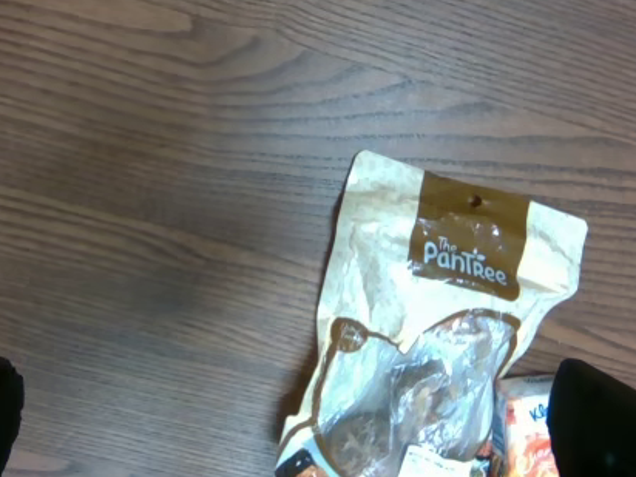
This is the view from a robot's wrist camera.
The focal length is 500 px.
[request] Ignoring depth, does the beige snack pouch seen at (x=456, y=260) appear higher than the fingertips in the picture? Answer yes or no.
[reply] yes
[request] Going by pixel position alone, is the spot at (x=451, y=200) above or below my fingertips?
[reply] above
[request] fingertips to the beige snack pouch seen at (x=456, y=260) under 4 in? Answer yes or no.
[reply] no
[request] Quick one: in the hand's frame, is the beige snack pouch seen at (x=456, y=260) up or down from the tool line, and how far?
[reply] 3.2 in down
